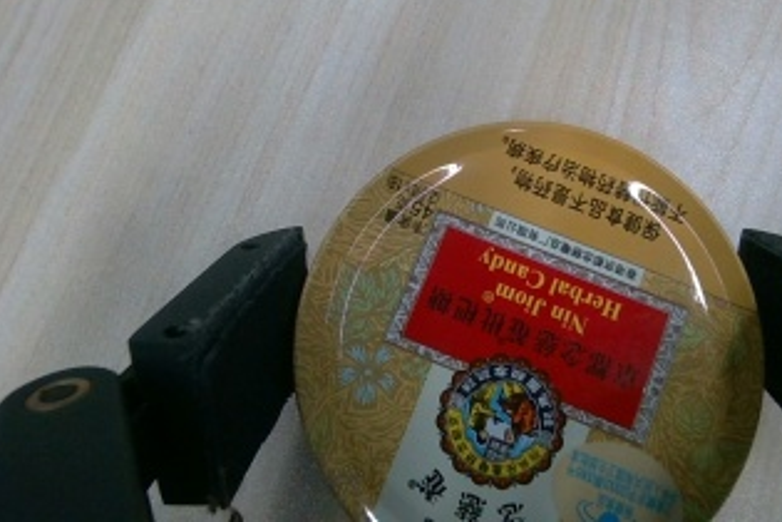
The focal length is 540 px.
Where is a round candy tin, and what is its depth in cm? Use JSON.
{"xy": [532, 354], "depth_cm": 8.0}
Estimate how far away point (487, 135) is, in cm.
8.6
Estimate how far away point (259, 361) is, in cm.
7.4
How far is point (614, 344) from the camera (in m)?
0.081
